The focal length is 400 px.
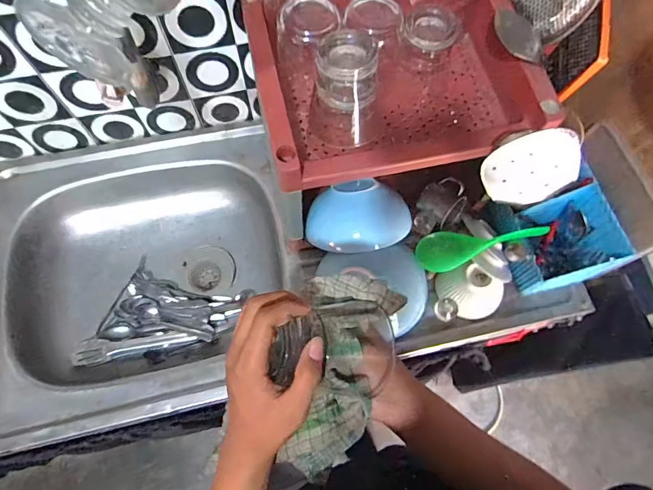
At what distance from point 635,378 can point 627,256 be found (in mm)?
1377

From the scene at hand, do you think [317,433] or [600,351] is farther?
[600,351]

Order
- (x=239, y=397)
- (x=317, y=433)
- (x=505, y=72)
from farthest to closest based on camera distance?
(x=505, y=72)
(x=317, y=433)
(x=239, y=397)

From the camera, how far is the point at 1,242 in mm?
721

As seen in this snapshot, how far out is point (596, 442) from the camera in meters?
1.419

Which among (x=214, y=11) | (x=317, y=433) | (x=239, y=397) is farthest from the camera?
(x=214, y=11)

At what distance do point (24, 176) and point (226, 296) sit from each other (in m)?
0.436

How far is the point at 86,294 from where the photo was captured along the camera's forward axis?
806 mm

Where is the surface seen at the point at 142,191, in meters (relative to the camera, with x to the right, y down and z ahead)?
(-0.382, -0.112, 0.841)

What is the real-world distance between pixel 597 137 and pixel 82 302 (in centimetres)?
94.4

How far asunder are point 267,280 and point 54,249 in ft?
1.363

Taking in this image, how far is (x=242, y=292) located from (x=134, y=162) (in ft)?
1.122

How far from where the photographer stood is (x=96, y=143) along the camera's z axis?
787 millimetres

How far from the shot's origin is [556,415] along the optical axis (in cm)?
144.9

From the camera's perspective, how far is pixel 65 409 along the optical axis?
0.637m

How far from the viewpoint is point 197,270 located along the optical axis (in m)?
0.839

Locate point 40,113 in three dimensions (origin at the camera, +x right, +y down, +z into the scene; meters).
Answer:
(-0.493, -0.227, 0.697)

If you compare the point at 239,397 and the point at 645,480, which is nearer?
the point at 239,397

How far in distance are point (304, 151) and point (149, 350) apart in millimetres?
497

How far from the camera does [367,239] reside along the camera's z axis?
641mm

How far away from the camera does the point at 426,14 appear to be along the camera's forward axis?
0.494 m

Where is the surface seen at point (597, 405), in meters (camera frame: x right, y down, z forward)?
(1.056, 0.624, 1.574)

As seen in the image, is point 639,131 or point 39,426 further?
point 39,426
